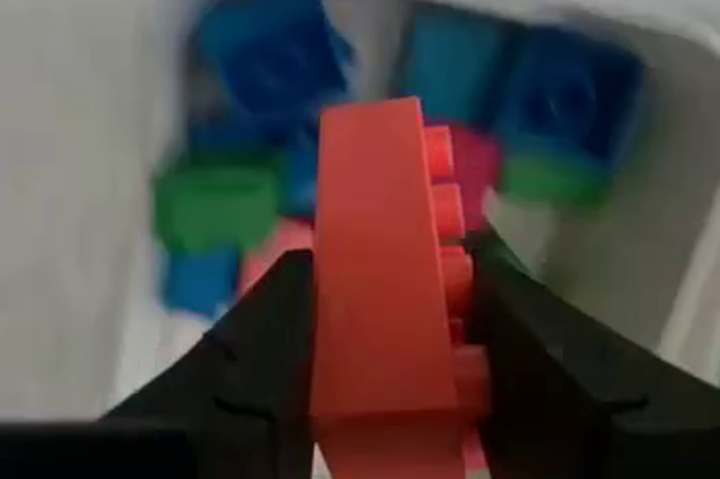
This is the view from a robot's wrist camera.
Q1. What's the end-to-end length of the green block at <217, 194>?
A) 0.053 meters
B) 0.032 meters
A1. B

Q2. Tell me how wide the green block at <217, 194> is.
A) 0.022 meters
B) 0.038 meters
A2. A

